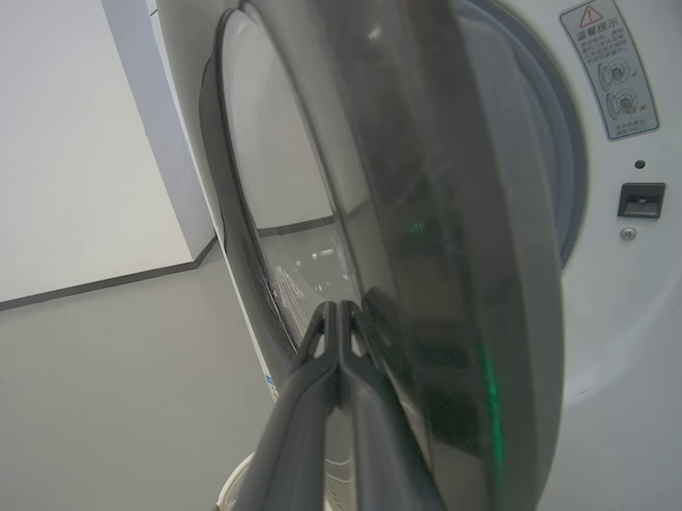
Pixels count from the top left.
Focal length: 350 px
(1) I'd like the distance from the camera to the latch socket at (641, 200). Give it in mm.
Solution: 197mm
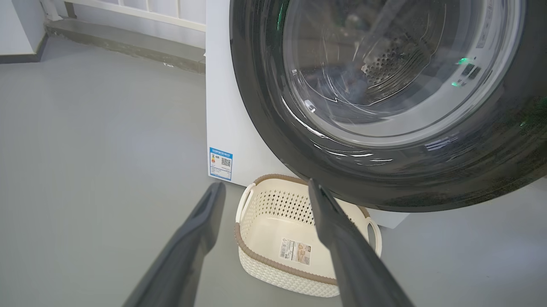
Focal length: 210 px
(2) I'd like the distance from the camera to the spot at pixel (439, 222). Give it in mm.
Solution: 658mm
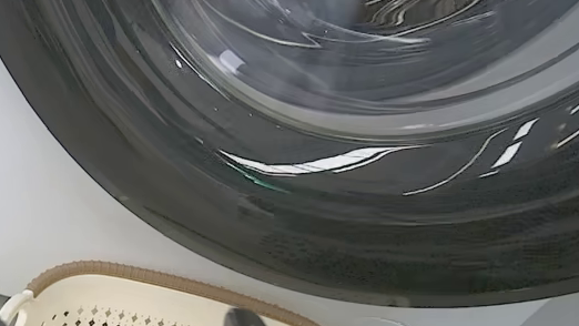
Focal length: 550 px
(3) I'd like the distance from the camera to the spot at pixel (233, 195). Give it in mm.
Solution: 378mm
